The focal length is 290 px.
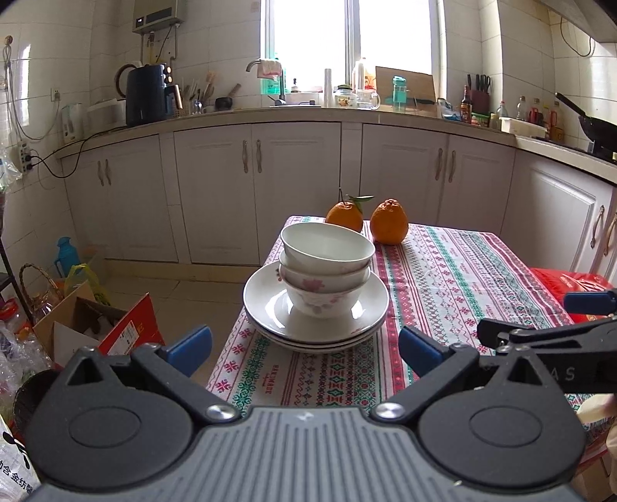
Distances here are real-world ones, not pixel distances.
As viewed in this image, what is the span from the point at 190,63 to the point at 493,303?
1856 millimetres

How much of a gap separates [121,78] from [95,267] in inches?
47.02

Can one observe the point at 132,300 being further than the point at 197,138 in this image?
Yes

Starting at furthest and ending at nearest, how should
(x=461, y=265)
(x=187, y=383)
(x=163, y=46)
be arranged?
(x=163, y=46) > (x=461, y=265) > (x=187, y=383)

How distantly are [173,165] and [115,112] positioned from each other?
0.528m

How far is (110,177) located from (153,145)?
34.0 cm

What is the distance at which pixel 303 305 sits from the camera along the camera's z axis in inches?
12.67

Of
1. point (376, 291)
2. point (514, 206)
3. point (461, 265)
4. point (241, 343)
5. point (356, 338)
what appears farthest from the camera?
point (514, 206)

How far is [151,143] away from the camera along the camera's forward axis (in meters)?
1.133

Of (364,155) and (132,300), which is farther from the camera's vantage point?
(132,300)

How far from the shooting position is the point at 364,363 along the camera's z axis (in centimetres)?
30.8

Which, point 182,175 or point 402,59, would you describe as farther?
point 402,59

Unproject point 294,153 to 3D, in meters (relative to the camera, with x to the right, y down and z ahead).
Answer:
(-0.044, -0.437, 1.138)

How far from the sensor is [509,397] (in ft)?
0.165

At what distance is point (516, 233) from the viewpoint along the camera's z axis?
106.1 cm

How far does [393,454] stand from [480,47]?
2038 millimetres

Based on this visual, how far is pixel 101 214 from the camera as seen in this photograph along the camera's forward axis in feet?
4.352

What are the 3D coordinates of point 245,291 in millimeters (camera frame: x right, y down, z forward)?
(-74, 40, 347)

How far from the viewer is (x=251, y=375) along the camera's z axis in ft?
0.956

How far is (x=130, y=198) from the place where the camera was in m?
1.276

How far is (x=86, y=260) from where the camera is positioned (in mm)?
1325

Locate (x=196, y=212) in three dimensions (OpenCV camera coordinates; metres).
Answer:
(-0.520, -0.220, 1.294)

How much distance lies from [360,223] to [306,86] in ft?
4.299
